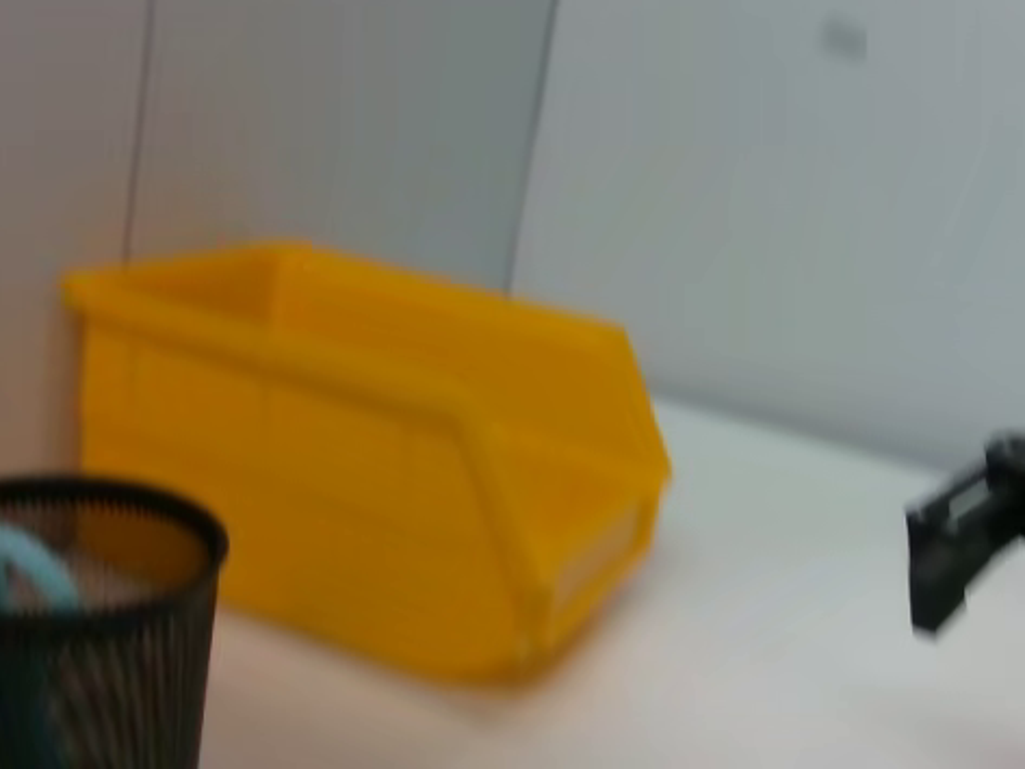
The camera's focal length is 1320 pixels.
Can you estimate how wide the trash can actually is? About 0.24 m.
